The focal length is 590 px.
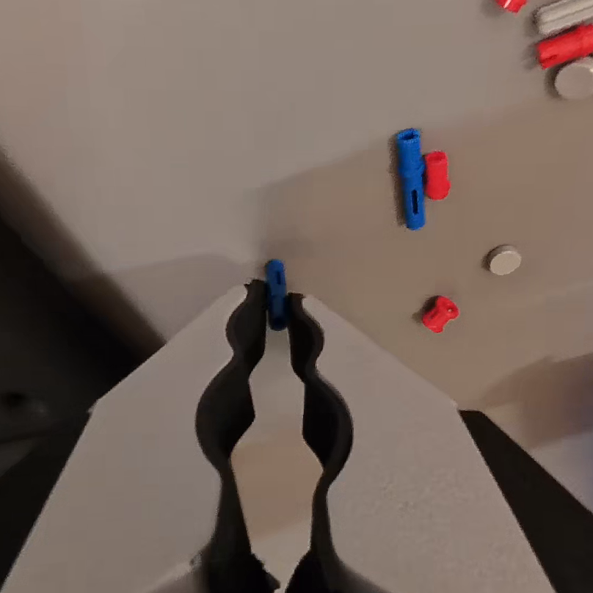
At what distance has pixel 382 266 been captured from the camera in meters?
0.160

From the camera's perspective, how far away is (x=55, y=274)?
143 mm

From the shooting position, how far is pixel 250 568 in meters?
0.172

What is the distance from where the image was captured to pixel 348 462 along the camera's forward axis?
0.083 m

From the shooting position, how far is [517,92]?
0.129 metres

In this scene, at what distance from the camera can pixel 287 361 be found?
0.185 metres

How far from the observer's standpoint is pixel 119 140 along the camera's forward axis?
0.132 m

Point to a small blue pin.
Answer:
(275, 285)

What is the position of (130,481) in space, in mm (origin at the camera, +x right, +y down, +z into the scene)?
(-23, 26, 80)

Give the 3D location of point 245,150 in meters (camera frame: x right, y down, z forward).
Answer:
(-0.012, -0.031, 0.135)

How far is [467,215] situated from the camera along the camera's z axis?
15.0cm
